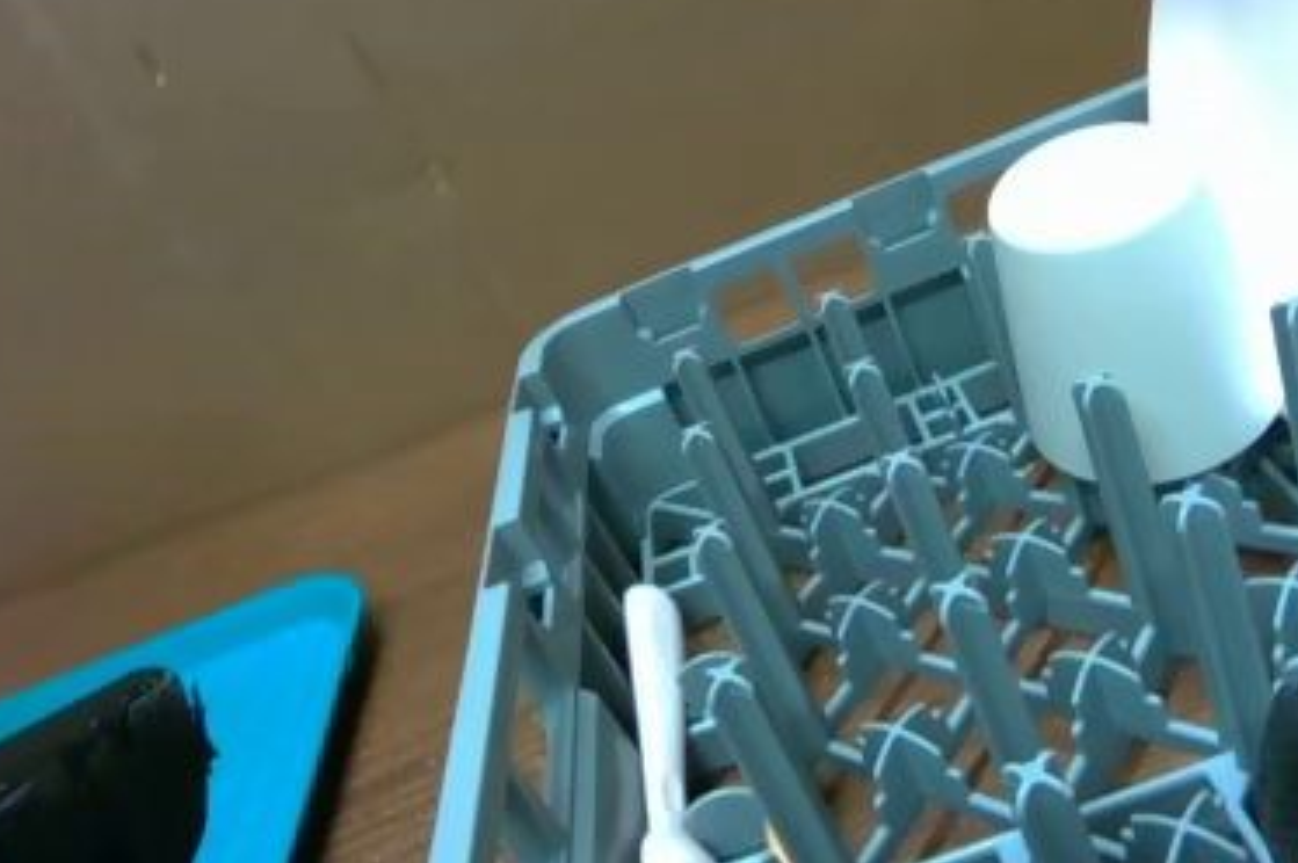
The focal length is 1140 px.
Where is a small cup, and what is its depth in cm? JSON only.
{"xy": [1132, 301], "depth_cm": 29.4}
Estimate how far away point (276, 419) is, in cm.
64.2
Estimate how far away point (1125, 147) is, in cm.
31.4
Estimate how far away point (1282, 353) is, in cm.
27.9
